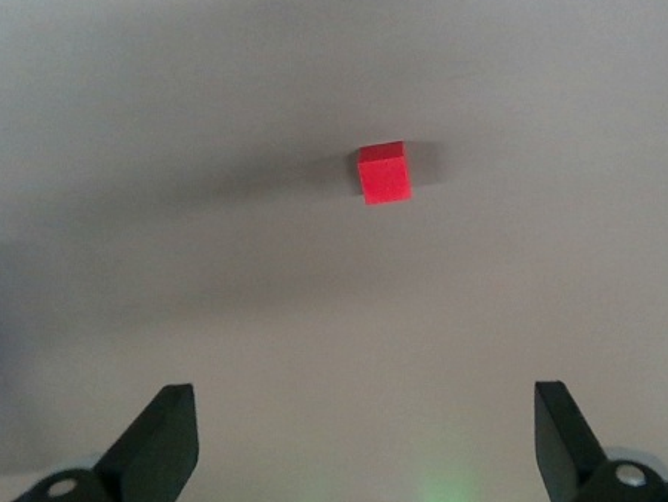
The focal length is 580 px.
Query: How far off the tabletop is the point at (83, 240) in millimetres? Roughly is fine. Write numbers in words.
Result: zero millimetres
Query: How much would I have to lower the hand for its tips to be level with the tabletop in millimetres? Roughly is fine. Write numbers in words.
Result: three hundred two millimetres
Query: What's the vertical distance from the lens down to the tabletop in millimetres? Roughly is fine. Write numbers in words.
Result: four hundred twenty-eight millimetres
